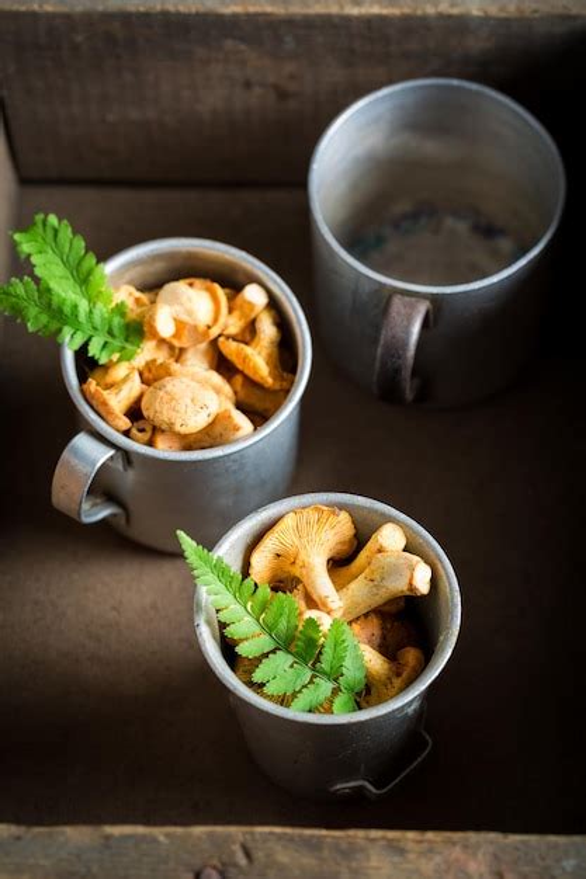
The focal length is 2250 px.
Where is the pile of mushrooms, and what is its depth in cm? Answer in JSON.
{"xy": [194, 365], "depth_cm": 74.5}
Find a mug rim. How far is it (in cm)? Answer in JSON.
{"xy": [363, 714], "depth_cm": 66.1}
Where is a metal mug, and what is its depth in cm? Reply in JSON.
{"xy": [433, 239], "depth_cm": 82.7}
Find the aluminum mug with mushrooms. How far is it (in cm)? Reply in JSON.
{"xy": [187, 396], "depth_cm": 71.8}
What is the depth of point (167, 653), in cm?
75.8
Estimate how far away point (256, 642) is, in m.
0.666
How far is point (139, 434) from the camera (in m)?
0.727
